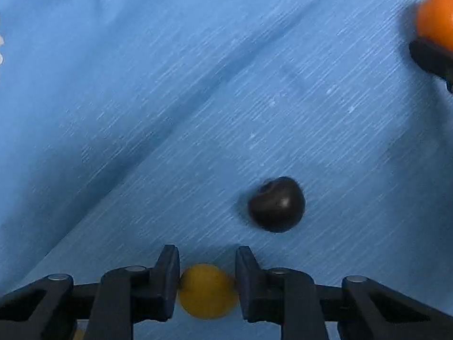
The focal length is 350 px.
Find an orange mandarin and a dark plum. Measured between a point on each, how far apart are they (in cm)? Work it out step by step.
Orange mandarin: at (451, 22), depth ≈ 13.0 cm
Dark plum: at (276, 204), depth ≈ 14.7 cm
Offset across the image ≈ 12.3 cm
Depth offset = 14.7 − 13.0 = 1.7 cm
Total distance = √(offset across the image² + depth offset²) = √(12.3² + 1.7²) = 12.4 cm
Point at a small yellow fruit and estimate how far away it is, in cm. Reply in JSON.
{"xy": [207, 292], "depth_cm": 15.1}
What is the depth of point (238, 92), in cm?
17.1
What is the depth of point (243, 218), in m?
0.168
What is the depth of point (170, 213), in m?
0.175
